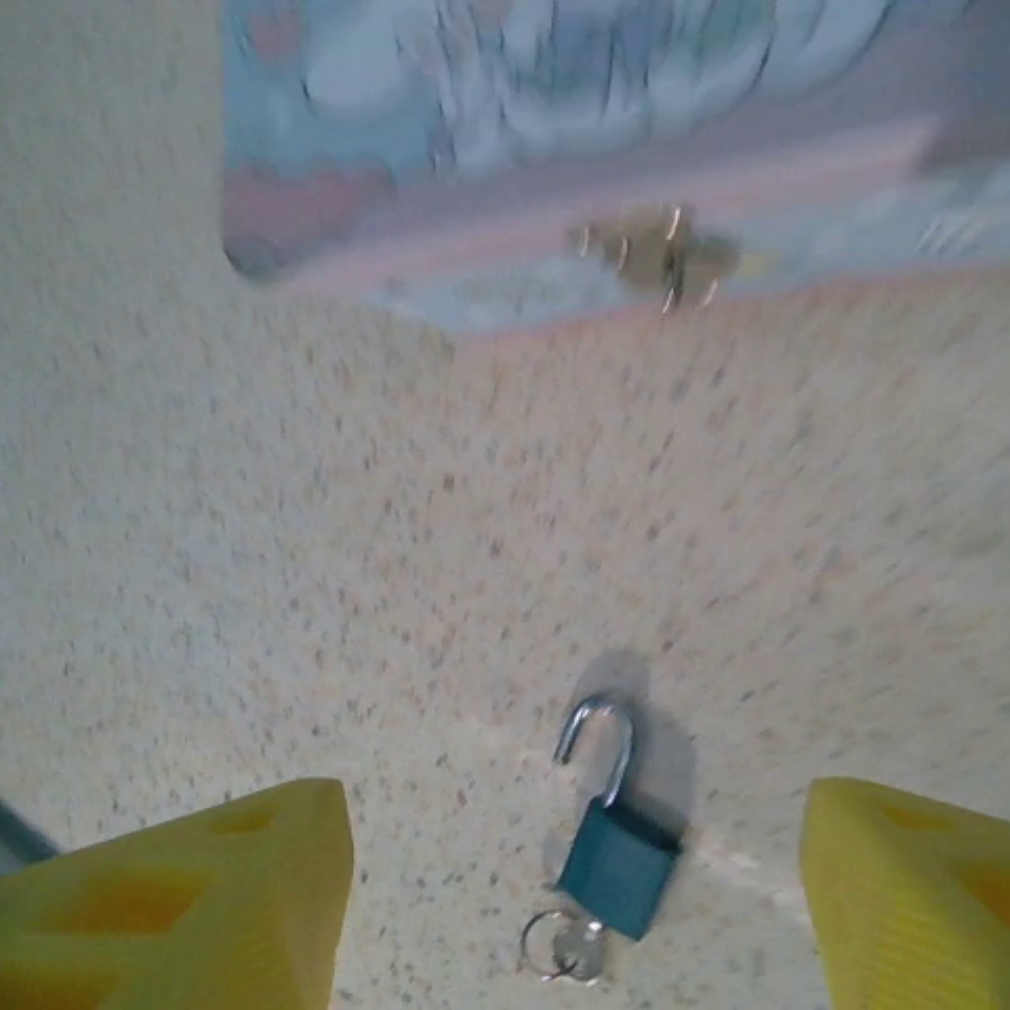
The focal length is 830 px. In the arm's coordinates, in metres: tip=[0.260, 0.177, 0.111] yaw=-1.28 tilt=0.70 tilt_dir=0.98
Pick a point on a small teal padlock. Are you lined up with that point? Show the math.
Small teal padlock: at (619, 867)
Going straight down, the gripper lands at: (793, 690)
Offset right in the image ~ -0.040 m
Offset up in the image ~ -0.042 m
Image right, in the arm's axes = (cos(yaw), sin(yaw)) = (cos(-1.28), sin(-1.28)) = (0.287, -0.958)
Image up, in the arm's axes = (-sin(yaw), cos(yaw)) = (0.958, 0.287)
Move = offset right * image right + offset up * image up = -0.040 * (0.287, -0.958) + (-0.042) * (0.958, 0.287) = (-0.052, 0.026) m
Target = tip + move = (0.260, 0.177) + (-0.052, 0.026) = (0.208, 0.203) m
Length of the move = sqrt((-0.052)**2 + 0.026**2) = 0.058 m
Lined up (within 0.02 m)? 0.058 >= 0.02, so no
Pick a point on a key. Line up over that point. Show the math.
Key: at (571, 947)
Going straight down, the gripper lands at: (793, 690)
Offset right in the image ~ -0.058 m
Offset up in the image ~ -0.069 m
Image right, in the arm's axes = (cos(yaw), sin(yaw)) = (cos(-1.28), sin(-1.28)) = (0.287, -0.958)
Image up, in the arm's axes = (-sin(yaw), cos(yaw)) = (0.958, 0.287)
Move = offset right * image right + offset up * image up = -0.058 * (0.287, -0.958) + (-0.069) * (0.958, 0.287) = (-0.083, 0.036) m
Target = tip + move = (0.260, 0.177) + (-0.083, 0.036) = (0.177, 0.213) m
Length of the move = sqrt((-0.083)**2 + 0.036**2) = 0.090 m
Lined up already (within 0.02 m)? 0.090 >= 0.02, so no
